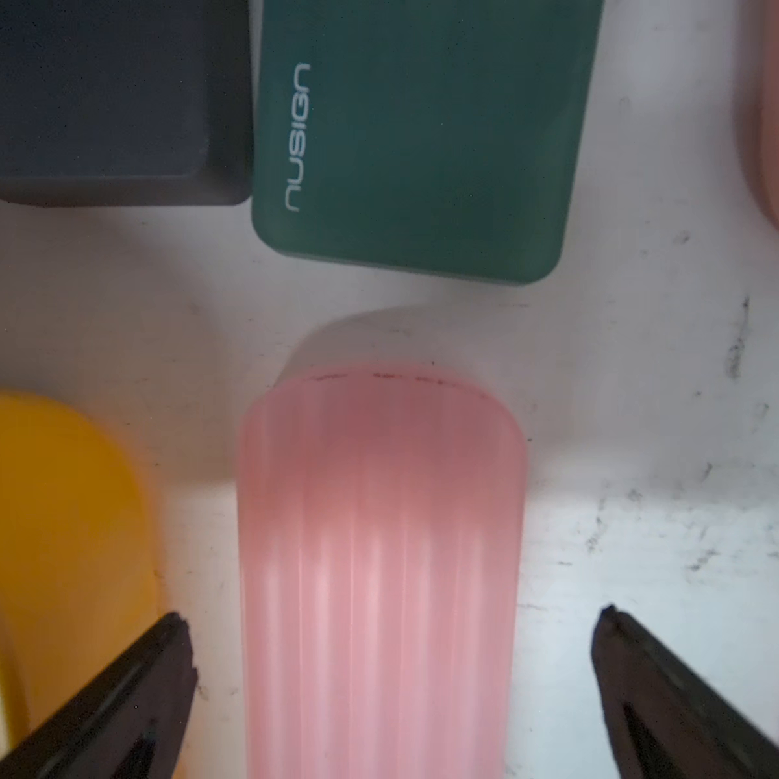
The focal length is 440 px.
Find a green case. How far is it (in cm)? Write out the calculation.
Pixel: (421, 106)
Opposite edges: (256, 121), (579, 143)
Size in the image = sqrt((579 - 256)^2 + (143 - 121)^2) = 324 px
Actual size ≈ 6.8 cm
Depth = focal length * actual size / size in the image = 440 * 6.8 / 324 = 9.2 cm
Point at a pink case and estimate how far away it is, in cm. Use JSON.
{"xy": [383, 458], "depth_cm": 11.3}
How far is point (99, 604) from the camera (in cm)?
10.0
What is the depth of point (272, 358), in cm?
12.6
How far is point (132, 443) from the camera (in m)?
0.132
